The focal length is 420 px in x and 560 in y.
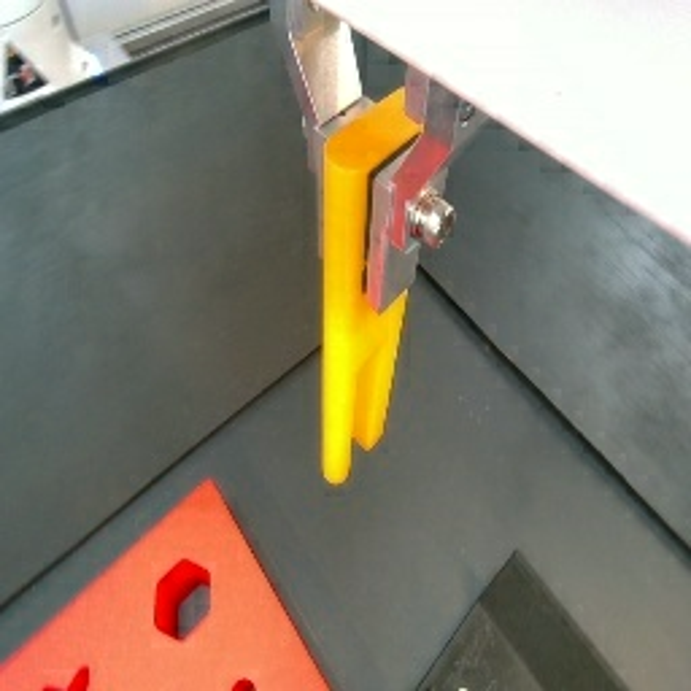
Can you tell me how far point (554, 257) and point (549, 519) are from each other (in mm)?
171

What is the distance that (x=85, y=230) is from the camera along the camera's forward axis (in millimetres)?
295

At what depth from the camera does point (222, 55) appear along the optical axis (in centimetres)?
33.2

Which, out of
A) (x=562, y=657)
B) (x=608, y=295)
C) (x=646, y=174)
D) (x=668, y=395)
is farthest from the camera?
(x=608, y=295)

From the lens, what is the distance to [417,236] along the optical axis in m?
0.115

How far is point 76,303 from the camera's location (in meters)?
0.296

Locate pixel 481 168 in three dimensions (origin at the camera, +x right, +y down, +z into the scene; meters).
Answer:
(0.142, -0.133, 0.416)

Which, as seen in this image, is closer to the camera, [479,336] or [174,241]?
[174,241]

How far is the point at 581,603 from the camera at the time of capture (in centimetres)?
30.8

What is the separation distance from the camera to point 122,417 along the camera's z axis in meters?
0.316

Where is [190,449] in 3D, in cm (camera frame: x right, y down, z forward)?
(-12.0, 6.2, 34.3)

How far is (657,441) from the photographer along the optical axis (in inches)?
13.06

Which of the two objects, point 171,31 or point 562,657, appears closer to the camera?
point 562,657

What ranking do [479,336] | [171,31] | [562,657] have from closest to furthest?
[562,657]
[479,336]
[171,31]

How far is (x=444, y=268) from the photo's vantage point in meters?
0.431

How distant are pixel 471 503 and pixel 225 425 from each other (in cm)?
21.0

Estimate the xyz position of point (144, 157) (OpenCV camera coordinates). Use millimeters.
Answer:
(-142, -105, 310)

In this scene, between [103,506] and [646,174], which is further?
[103,506]

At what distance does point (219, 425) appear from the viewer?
355 millimetres

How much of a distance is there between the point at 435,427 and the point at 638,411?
161 mm

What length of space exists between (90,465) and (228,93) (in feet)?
0.783

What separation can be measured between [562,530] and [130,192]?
38.3 centimetres

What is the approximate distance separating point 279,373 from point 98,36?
0.603m
